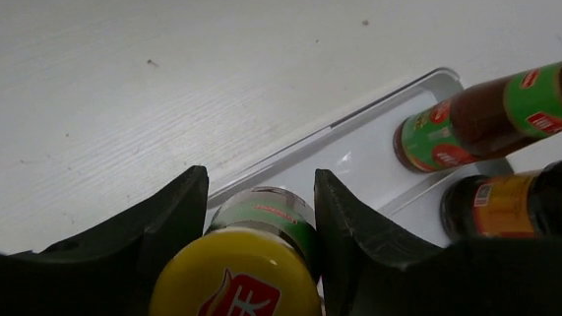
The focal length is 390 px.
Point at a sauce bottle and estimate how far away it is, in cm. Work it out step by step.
Position in the image: (501, 115)
Opposite edges: (490, 82), (510, 153)
Apparent span = √((510 - 490)² + (153 - 82)²) = 74 px
True span ≈ 4.7 cm
Distance = focal length · true span / apparent span = 390 · 4.7 / 74 = 24.8 cm
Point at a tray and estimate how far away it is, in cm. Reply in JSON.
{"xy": [352, 147], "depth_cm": 33.7}
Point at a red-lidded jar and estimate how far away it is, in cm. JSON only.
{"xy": [551, 201], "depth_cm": 22.9}
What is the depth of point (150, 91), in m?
0.32
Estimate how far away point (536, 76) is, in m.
0.21
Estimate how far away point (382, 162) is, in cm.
33.9
